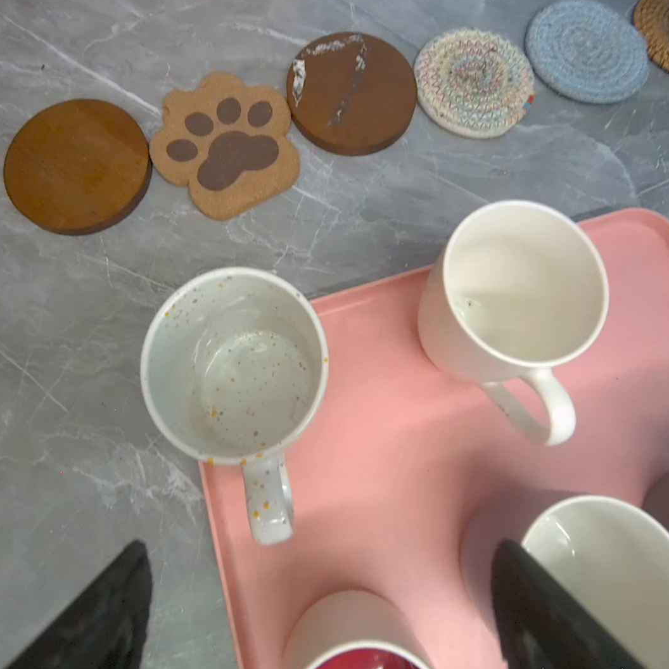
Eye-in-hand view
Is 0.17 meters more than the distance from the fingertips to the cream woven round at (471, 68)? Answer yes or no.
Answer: no
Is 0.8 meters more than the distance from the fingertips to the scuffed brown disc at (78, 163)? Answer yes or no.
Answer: yes
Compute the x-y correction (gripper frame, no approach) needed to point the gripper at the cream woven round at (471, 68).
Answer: 0.134 meters right, then 0.107 meters up
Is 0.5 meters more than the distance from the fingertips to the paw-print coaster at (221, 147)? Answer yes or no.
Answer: yes
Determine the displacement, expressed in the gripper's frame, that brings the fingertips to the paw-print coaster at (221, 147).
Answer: 0.076 meters left, then 0.052 meters up, then 0.304 meters forward
